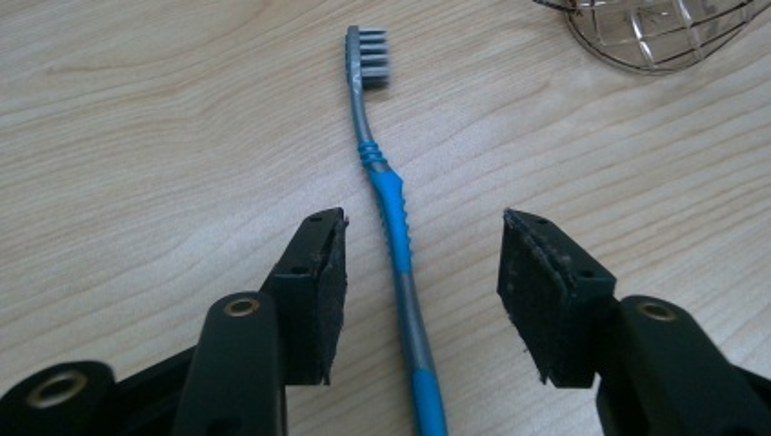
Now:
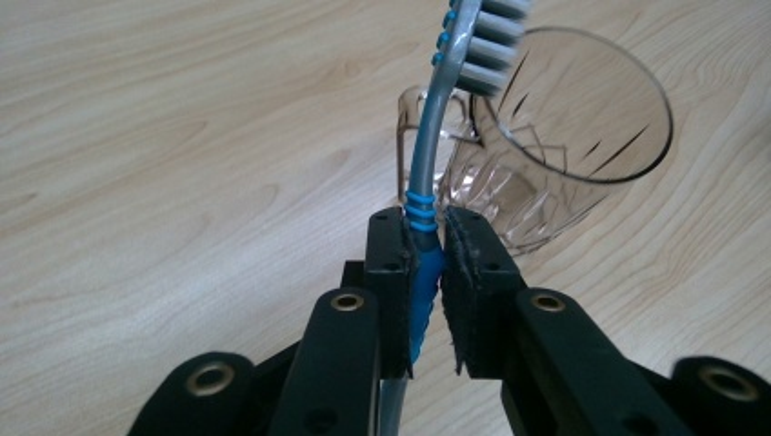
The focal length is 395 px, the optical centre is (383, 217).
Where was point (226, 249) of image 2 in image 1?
[287, 33]
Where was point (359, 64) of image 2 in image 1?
out of view
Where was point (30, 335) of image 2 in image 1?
[64, 103]
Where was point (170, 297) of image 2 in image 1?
[218, 78]
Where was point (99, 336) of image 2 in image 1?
[136, 113]
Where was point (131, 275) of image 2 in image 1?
[176, 52]
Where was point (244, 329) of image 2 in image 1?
[304, 121]
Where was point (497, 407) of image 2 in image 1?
[631, 248]
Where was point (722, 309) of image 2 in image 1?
out of view
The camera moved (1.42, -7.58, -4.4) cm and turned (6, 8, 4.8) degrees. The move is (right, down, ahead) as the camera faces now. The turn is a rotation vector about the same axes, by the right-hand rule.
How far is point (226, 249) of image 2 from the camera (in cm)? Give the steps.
Match in image 1: (287, 33)
Lens distortion: small
Without the rotation = (287, 33) rotated by (-6, -8, -4.8) degrees = (218, 85)
Parallax in y = 85 - 249 = -164 px
Pixels from centre = 85 - 217 = -132 px
Depth = (focal length · move down - pixels from centre · move ahead) / parallax = (395 · (-7.58) - (-132) · (-4.4)) / (-164) = (-2994.1 - 580.8) / (-164) = -3574.9 / (-164) = 21.8 cm
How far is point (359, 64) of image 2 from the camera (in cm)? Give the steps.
Match in image 1: out of view, so can't triangulate
Depth ≈ 28.1 cm
